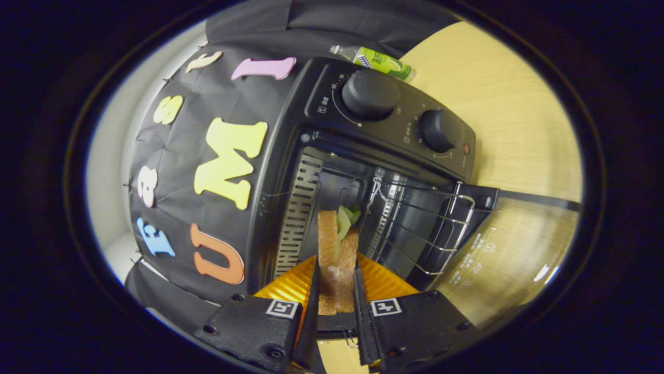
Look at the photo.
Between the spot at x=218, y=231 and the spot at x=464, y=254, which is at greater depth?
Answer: the spot at x=218, y=231
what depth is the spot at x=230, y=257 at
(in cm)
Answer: 49.0 centimeters
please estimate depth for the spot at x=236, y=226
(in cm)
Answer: 48.7 centimeters
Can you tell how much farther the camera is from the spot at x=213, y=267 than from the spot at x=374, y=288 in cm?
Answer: 39.5 centimeters
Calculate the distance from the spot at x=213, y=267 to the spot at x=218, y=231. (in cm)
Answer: 21.3 centimeters
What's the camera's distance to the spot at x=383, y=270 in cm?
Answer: 10.8 centimeters
